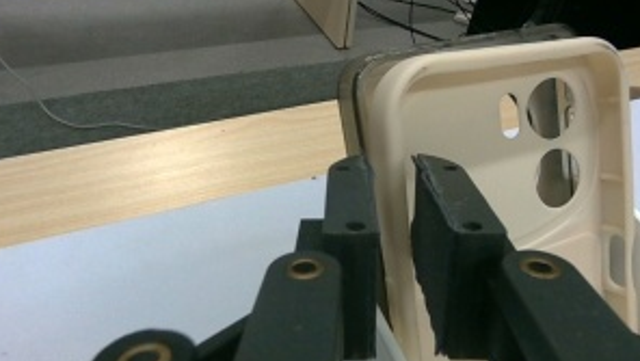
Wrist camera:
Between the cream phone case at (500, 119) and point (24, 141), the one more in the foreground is the cream phone case at (500, 119).
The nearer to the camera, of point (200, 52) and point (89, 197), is point (89, 197).
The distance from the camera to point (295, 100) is 152 cm.
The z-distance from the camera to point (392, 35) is 185 cm.
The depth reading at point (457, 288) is 8 cm.
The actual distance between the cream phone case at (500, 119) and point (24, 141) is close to 150 cm.
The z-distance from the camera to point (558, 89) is 12 cm.
